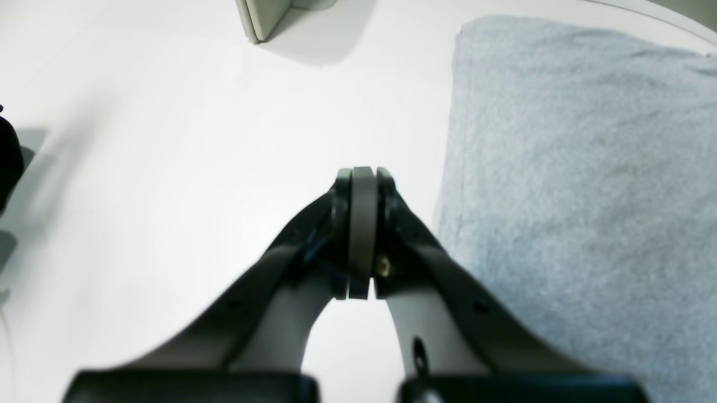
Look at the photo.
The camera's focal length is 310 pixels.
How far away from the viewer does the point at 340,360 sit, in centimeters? 22.1 cm.
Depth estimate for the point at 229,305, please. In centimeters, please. 6.2 cm.
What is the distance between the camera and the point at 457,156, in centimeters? 31.9 cm.
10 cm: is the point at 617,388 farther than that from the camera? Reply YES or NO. NO.
